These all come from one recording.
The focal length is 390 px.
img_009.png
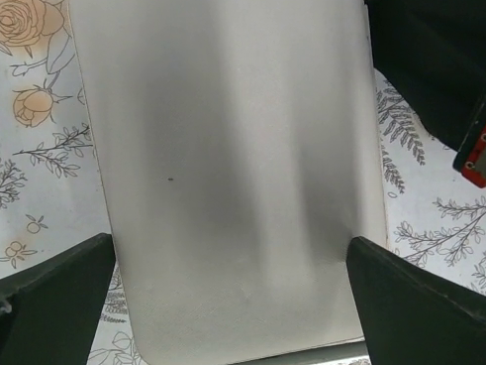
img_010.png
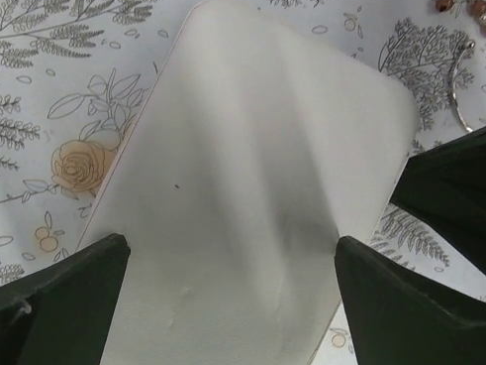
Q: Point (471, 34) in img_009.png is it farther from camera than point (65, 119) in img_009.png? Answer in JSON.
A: {"answer": false}
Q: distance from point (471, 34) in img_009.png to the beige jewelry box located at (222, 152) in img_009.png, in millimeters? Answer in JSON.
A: {"answer_mm": 87}
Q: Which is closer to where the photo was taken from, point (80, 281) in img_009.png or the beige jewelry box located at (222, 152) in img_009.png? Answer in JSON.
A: {"answer": "point (80, 281) in img_009.png"}
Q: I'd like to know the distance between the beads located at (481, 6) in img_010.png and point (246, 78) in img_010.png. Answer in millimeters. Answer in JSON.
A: {"answer_mm": 145}
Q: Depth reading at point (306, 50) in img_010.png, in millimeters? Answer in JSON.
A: {"answer_mm": 155}
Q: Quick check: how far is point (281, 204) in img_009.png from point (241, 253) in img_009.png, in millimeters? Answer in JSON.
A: {"answer_mm": 24}
